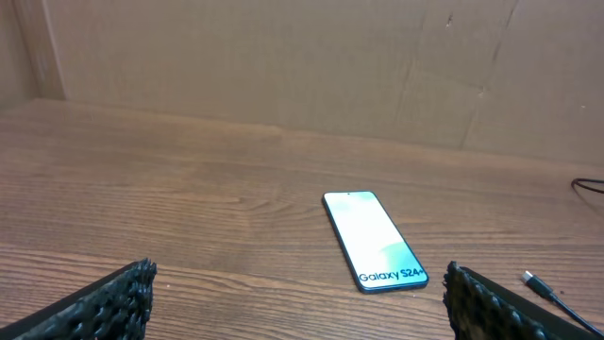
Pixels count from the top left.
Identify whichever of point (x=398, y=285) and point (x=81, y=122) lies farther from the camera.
Point (x=81, y=122).
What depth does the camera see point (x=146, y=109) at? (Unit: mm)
620 millimeters.
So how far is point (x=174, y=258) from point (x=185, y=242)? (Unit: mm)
24 millimeters.
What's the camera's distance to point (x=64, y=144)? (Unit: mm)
476 millimeters.
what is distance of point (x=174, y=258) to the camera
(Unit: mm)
309 millimeters.
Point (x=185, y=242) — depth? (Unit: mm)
329 millimeters.
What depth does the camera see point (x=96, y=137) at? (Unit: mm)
505 millimeters.
